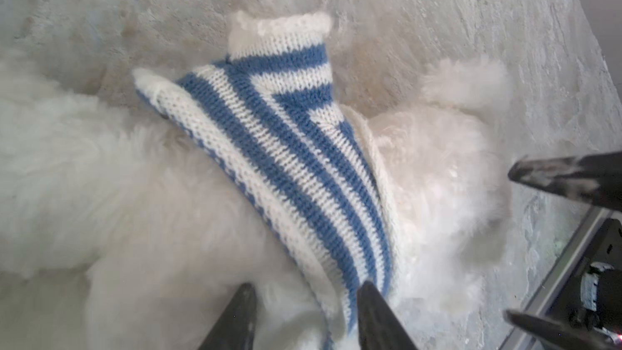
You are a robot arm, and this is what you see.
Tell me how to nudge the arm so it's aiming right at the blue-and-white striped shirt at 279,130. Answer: 9 mm left, 44 mm up
